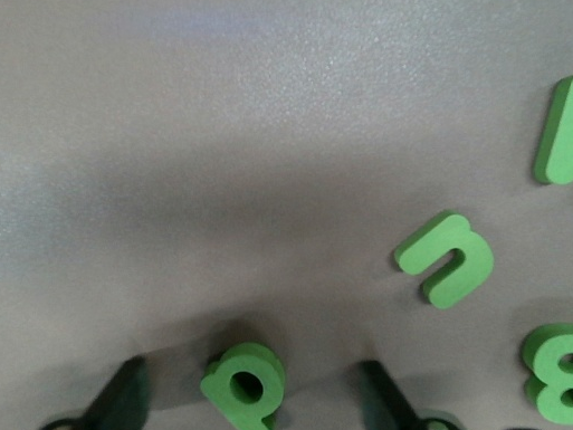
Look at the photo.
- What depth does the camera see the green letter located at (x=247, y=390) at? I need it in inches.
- 5.8 inches
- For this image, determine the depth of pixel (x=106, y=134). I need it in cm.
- 13.3 centimeters
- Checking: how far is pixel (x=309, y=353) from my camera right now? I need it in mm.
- 144 millimeters
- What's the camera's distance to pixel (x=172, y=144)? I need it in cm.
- 13.2 centimeters
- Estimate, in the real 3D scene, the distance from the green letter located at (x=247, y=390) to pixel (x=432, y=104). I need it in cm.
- 11.0 centimeters
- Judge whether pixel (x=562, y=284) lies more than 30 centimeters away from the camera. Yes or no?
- No
